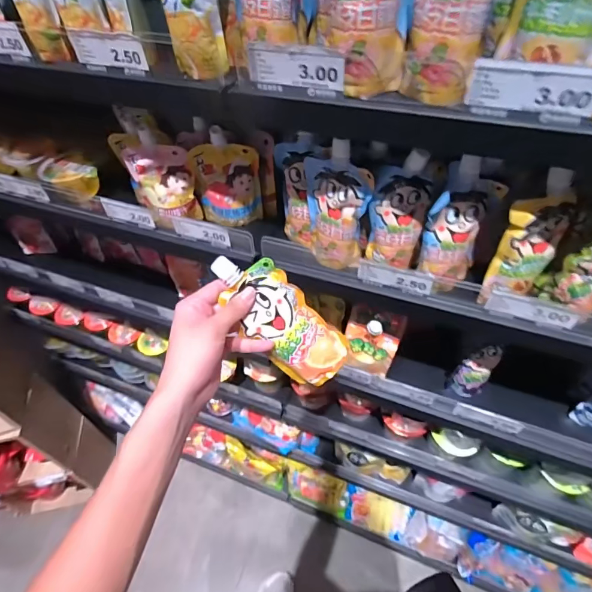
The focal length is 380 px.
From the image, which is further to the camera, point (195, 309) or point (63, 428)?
point (63, 428)

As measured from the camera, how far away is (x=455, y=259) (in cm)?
44.0

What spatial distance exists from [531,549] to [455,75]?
1.225m

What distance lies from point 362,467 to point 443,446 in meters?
0.346

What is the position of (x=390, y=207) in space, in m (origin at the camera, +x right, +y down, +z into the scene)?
(0.108, -0.100, 0.436)

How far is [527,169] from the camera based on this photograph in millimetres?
396

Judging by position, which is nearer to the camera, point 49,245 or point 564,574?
point 49,245

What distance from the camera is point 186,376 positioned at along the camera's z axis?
0.346 meters

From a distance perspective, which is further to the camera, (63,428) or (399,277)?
(63,428)

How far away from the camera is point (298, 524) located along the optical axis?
60.40 inches

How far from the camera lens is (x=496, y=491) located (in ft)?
2.803

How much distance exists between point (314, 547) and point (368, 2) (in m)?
1.636

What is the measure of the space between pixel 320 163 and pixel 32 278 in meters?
0.840

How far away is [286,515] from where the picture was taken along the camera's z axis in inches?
61.42

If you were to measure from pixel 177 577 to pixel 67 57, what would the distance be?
1627 millimetres

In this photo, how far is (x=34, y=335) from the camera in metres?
1.304

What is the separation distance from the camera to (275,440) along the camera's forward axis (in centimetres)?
112.2

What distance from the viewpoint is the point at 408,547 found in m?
1.292

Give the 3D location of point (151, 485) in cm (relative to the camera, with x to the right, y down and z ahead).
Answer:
(-12.7, 16.7, 33.8)

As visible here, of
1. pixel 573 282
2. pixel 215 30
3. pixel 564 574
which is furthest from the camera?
pixel 564 574

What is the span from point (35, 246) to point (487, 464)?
1.183m

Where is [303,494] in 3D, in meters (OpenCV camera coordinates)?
(0.027, 0.701, 1.360)

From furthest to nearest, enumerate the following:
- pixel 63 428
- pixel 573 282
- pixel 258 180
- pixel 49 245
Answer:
pixel 63 428, pixel 49 245, pixel 258 180, pixel 573 282
